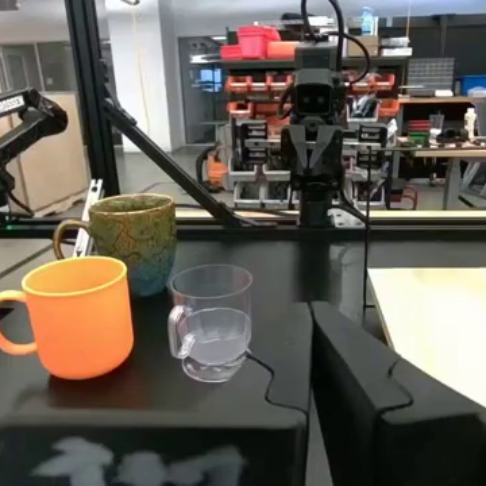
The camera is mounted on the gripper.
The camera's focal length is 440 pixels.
To move the handle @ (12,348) farther from the frame's centre, would a left or right pan of the camera help?
right

With x growing to the right, is centre_x minus the cup's x less than zero?
no

In the camera view, which side of the cup, right or left, faces toward the gripper?
right

Is the handle's pixel x-coordinate greater than half the image width?
no

